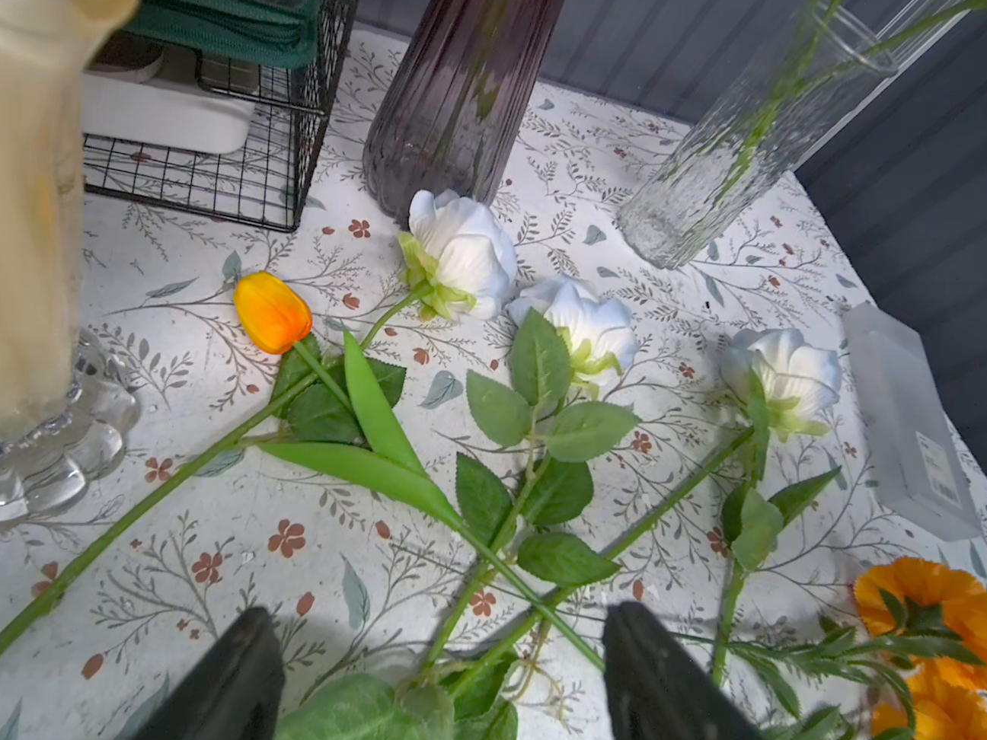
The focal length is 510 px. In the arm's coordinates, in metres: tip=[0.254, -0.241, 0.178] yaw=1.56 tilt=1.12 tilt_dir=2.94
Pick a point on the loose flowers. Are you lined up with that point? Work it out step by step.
Loose flowers: at (568, 326)
Spot straight below the gripper: (302, 683)
Offset right in the image ≈ 0.134 m
Offset up in the image ≈ 0.180 m
Image right, in the arm's axes = (cos(yaw), sin(yaw)) = (cos(1.56), sin(1.56)) = (0.011, 1.000)
Image up, in the arm's axes = (-sin(yaw), cos(yaw)) = (-1.000, 0.011)
Move = offset right * image right + offset up * image up = 0.134 * (0.011, 1.000) + 0.180 * (-1.000, 0.011) = (-0.179, 0.136) m
New position = tip + move = (0.254, -0.241) + (-0.179, 0.136) = (0.075, -0.105) m
Length of the move = sqrt((-0.179)^2 + 0.136^2) = 0.225 m
Lined up (within 0.02 m)? 0.225 >= 0.02, so no
